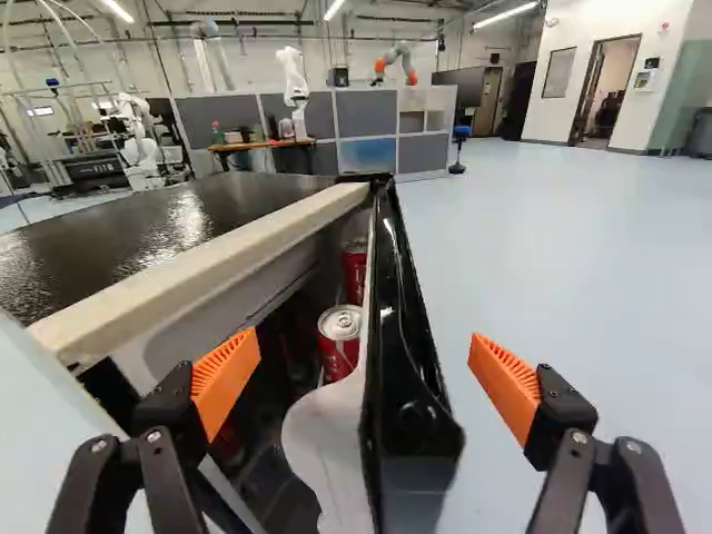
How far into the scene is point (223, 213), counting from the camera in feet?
1.2 ft
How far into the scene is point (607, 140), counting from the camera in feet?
19.9 ft
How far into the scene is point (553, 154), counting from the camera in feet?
19.3 ft
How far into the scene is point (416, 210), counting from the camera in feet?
9.6 ft
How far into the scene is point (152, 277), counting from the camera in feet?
0.7 ft
